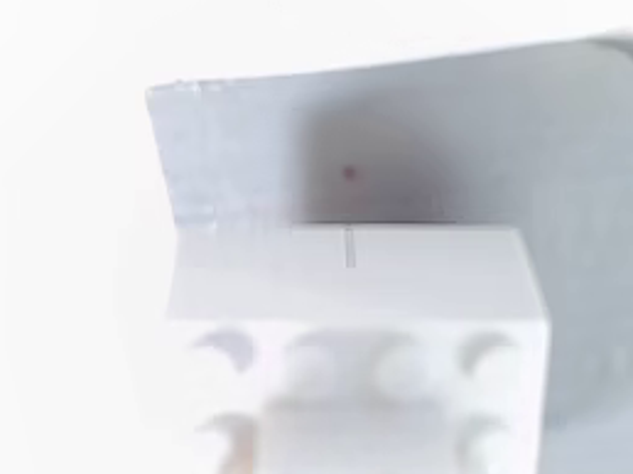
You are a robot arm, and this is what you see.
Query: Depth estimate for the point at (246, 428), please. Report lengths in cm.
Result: 11.5 centimeters.
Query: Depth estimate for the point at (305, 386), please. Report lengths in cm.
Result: 11.4 centimeters.
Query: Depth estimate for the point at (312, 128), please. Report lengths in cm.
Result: 13.8 centimeters.
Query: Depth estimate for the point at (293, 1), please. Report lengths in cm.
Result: 13.2 centimeters.
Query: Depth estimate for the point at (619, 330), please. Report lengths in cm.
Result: 14.1 centimeters.
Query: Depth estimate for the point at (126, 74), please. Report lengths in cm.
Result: 13.8 centimeters.
